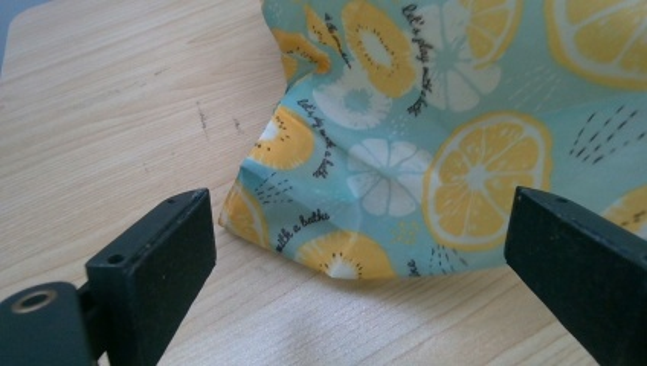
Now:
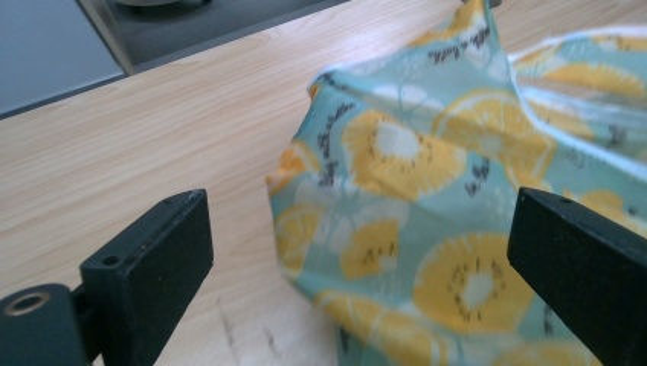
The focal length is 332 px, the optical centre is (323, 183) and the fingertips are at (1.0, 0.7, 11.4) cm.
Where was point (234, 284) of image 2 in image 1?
[211, 92]
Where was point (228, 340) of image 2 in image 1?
[202, 125]
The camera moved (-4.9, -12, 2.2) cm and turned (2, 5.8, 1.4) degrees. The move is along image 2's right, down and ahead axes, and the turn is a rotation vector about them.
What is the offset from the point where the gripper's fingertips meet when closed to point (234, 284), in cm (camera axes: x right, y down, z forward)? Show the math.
Match in image 1: (211, 92)
Lens distortion: small
Corrected for the turn = (211, 92) rotated by (-2, -5.8, -1.4) degrees = (171, 104)
Disparity in y = 104 - 284 = -180 px
Pixels from centre = 104 - 183 = -79 px
Depth = (focal length × move down - pixels from centre × move ahead) / disparity = (332 × (-12) - (-79) × 2.2) / (-180) = (-3984 - (-173.8)) / (-180) = -3810.2 / (-180) = 21.2 cm
Right of the camera = (x - centre x) × depth / focal length = (234 - 323) × 21.2 / 332 = -5.7 cm
Down from the camera = (y - centre y) × depth / focal length = (284 - 183) × 21.2 / 332 = 6.4 cm
Offset = (right, down, depth) - fingertips = (-5.7, 6.4, 21.2) - (1.0, 0.7, 11.4) = (-6.7, 5.7, 9.8) cm
Between the fingers? no
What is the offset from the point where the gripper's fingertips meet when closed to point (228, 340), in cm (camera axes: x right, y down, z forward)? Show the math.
Match in image 1: (202, 125)
Lens distortion: small
Corrected for the turn = (202, 125) rotated by (-2, -5.8, -1.4) degrees = (162, 138)
Disparity in y = 138 - 340 = -202 px
Pixels from centre = 138 - 183 = -45 px
Depth = (focal length × move down - pixels from centre × move ahead) / disparity = (332 × (-12) - (-45) × 2.2) / (-202) = (-3984 - (-99)) / (-202) = -3885 / (-202) = 19.2 cm
Right of the camera ≈ -5.6 cm
Down from the camera ≈ 9.2 cm
Offset = (right, down, depth) - fingertips = (-5.6, 9.2, 19.2) - (1.0, 0.7, 11.4) = (-6.6, 8.5, 7.8) cm
Between the fingers? no
